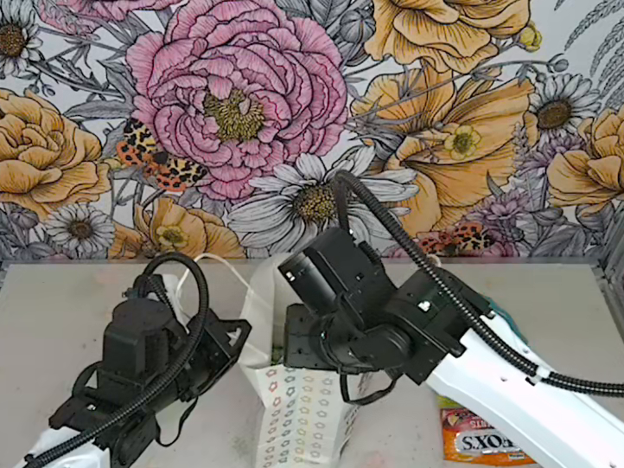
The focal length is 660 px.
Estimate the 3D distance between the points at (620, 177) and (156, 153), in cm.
80.2
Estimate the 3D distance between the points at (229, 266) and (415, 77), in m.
0.449
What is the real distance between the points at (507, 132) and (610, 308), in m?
0.386
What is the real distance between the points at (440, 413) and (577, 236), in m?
0.494
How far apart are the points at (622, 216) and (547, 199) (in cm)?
15.2
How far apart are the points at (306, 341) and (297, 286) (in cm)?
10.8
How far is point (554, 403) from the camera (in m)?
0.478
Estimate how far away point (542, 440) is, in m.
0.482
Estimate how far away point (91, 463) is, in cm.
56.6
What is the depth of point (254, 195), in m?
1.156
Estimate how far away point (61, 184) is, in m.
1.143
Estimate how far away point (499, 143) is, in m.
1.090
